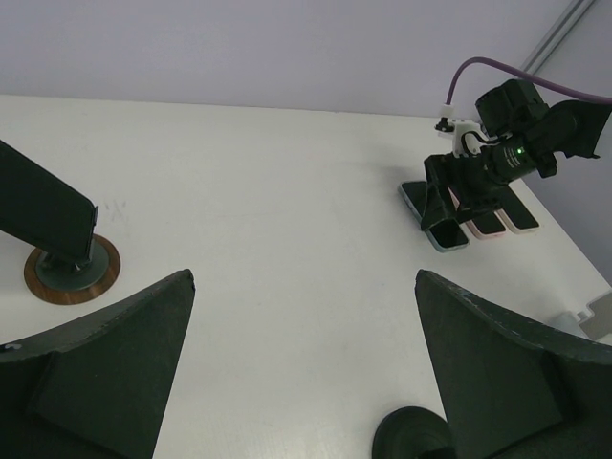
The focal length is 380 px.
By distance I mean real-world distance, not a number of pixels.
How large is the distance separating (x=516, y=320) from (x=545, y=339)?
13 millimetres

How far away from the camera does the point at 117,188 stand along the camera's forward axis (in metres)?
0.504

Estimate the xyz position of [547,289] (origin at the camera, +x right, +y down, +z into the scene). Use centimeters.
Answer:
(41.4, 9.3, 64.4)

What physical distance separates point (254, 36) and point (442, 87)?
17.49 inches

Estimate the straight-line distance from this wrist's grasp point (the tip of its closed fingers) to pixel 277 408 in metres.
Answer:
0.302

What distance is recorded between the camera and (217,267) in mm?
478

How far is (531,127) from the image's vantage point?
459 millimetres

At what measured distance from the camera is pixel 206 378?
395 mm

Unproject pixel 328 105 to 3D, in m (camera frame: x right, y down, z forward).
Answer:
(0.041, -0.264, 0.763)

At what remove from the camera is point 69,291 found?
0.395m

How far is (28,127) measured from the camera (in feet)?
1.706

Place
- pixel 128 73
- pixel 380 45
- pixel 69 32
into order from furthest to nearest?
pixel 380 45, pixel 128 73, pixel 69 32

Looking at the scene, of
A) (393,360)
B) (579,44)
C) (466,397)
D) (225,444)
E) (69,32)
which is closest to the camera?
(466,397)

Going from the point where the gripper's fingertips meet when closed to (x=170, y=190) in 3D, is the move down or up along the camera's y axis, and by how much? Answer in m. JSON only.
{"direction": "up", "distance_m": 0.080}

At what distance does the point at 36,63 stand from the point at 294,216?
1.396 ft

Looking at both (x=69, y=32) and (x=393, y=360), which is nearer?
(x=393, y=360)

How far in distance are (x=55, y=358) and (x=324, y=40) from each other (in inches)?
26.76

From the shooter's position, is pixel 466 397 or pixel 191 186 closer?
pixel 466 397

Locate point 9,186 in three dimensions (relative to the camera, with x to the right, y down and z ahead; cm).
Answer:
(-24.5, -4.0, 30.3)

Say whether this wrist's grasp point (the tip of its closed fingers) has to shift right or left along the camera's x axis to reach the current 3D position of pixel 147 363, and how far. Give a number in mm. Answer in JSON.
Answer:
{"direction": "left", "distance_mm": 44}

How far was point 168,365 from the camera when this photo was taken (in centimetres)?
12.2

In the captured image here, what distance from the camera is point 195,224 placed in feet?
1.664

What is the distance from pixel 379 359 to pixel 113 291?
1.068 ft

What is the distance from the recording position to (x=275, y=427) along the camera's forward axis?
387 millimetres

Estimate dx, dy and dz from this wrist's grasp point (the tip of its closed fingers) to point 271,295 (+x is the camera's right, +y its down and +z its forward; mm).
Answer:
(-46, 59, 327)

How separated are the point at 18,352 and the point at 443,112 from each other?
644 mm
